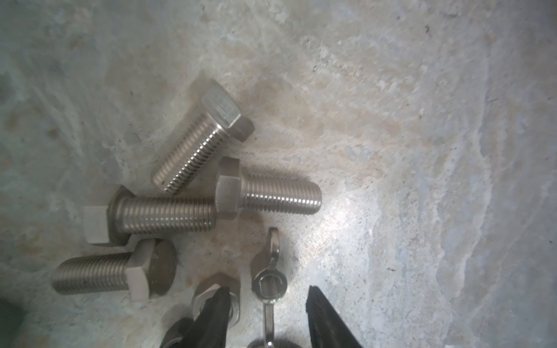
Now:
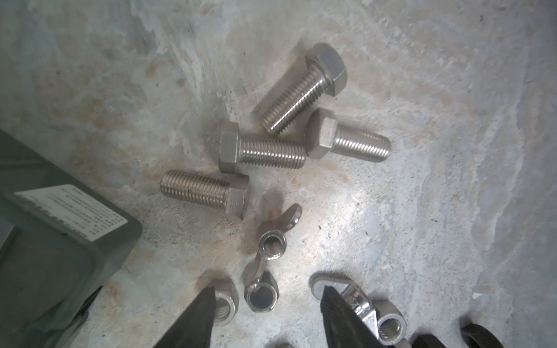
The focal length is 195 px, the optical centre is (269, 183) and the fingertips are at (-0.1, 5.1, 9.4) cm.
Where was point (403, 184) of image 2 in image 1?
[350, 231]
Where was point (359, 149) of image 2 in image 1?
[281, 202]
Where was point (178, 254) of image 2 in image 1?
[79, 337]
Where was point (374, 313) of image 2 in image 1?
out of view
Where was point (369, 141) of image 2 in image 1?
[292, 192]
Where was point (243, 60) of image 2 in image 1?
[131, 100]
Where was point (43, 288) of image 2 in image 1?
out of view
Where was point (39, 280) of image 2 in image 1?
out of view
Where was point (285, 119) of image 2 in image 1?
[182, 175]
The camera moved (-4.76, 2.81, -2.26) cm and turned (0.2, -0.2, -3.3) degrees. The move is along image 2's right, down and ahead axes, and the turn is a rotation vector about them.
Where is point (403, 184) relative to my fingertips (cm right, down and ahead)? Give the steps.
Same point in image 1: (350, 231)
Lens distortion: small
With the camera's turn undone = (350, 231) rotated by (-0.2, 0.2, 3.3) degrees = (348, 236)
Disparity in x = 348 − 403 = -55 px
Pixels from centre = 348 − 269 = 79 px
Depth = (focal length × move right − pixels from centre × move ahead) ÷ disparity = (195 × (-4.76) − 79 × (-2.26)) ÷ (-55) = (-928.2 − (-178.54)) ÷ (-55) = -749.66 ÷ (-55) = 13.6 cm
Right of the camera = (x − centre x) × depth ÷ focal length = (403 − 269) × 13.6 ÷ 195 = 9.3 cm
Down from the camera = (y − centre y) × depth ÷ focal length = (184 − 183) × 13.6 ÷ 195 = 0.1 cm
Offset = (right, down, depth) − fingertips = (9.3, 0.1, 13.6) − (-0.1, 5.1, 9.4) = (9.4, -5.0, 4.2) cm
If I closed now, would that point be between the fingertips? no
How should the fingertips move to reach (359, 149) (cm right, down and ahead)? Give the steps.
Same point in image 1: (281, 202)
Lens distortion: small
With the camera's turn undone = (281, 202) rotated by (-0.2, 0.2, 3.3) degrees = (281, 203)
Disparity in x = 281 − 359 = -78 px
Pixels from centre = 281 − 269 = 12 px
Depth = (focal length × move right − pixels from centre × move ahead) ÷ disparity = (195 × (-4.76) − 12 × (-2.26)) ÷ (-78) = (-928.2 − (-27.12)) ÷ (-78) = -901.08 ÷ (-78) = 11.6 cm
Right of the camera = (x − centre x) × depth ÷ focal length = (359 − 269) × 11.6 ÷ 195 = 5.4 cm
Down from the camera = (y − centre y) × depth ÷ focal length = (149 − 183) × 11.6 ÷ 195 = -2.0 cm
Offset = (right, down, depth) − fingertips = (5.4, -2.0, 11.6) − (-0.1, 5.1, 9.4) = (5.5, -7.1, 2.2) cm
If I closed now, would that point be between the fingertips? no
